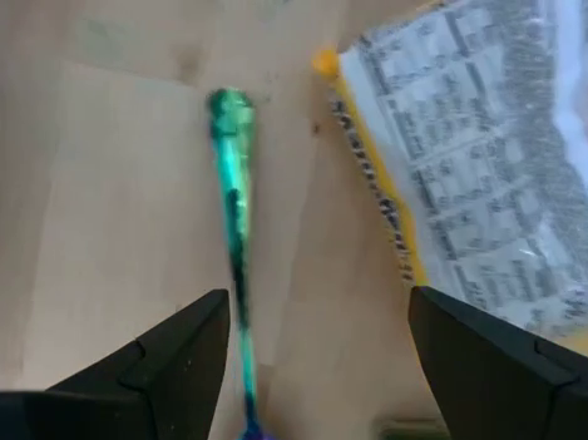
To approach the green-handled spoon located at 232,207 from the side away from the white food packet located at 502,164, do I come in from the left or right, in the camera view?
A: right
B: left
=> B: left
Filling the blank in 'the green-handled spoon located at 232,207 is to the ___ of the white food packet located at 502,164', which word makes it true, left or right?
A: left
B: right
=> A: left
